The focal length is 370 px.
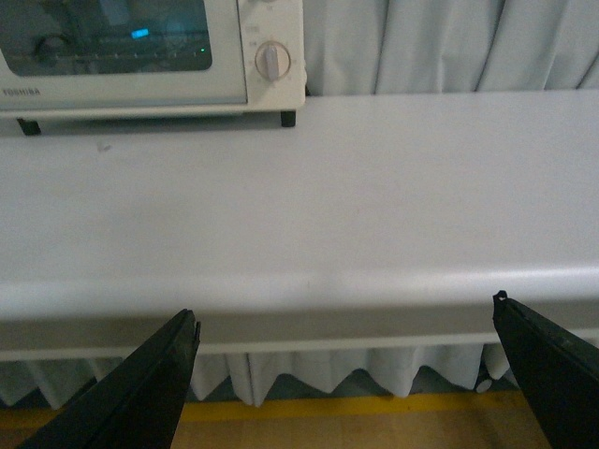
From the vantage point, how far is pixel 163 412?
0.082 meters

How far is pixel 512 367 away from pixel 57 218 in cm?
31.6

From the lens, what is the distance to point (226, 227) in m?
0.277

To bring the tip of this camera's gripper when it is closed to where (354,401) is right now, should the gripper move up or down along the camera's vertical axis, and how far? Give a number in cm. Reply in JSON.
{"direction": "down", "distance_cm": 39.3}

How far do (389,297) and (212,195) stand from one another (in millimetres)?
177

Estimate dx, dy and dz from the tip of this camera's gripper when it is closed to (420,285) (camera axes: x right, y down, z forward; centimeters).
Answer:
(6.6, 1.2, 12.8)

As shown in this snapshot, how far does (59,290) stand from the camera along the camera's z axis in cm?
22.5

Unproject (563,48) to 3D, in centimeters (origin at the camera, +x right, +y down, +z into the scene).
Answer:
(33.5, -23.0, 46.8)

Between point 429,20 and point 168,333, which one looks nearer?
point 168,333

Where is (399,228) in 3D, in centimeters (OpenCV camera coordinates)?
(7.2, 0.0, 26.9)

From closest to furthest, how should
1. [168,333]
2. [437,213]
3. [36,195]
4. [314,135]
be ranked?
1. [168,333]
2. [437,213]
3. [36,195]
4. [314,135]

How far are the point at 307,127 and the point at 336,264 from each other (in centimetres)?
24.6

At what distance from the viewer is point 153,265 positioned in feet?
0.782

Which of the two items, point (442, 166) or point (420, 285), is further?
point (442, 166)

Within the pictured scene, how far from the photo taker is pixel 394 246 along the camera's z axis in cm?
25.1

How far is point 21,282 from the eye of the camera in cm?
22.6

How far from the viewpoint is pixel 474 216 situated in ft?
0.921

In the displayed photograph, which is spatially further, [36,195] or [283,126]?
[283,126]

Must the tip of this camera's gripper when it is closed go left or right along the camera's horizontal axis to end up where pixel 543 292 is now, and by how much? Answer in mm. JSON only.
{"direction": "right", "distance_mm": 145}

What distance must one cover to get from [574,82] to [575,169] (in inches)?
9.24

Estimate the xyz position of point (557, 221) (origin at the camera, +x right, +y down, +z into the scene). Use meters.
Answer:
(0.190, -0.006, 0.273)

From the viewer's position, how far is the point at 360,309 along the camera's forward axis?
0.232m

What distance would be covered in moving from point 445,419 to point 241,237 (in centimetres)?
83.4

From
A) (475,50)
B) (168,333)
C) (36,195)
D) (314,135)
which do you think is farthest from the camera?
(475,50)

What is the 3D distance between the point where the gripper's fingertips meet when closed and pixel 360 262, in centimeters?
14.1

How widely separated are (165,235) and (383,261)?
15.4 centimetres

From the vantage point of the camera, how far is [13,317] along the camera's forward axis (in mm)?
227
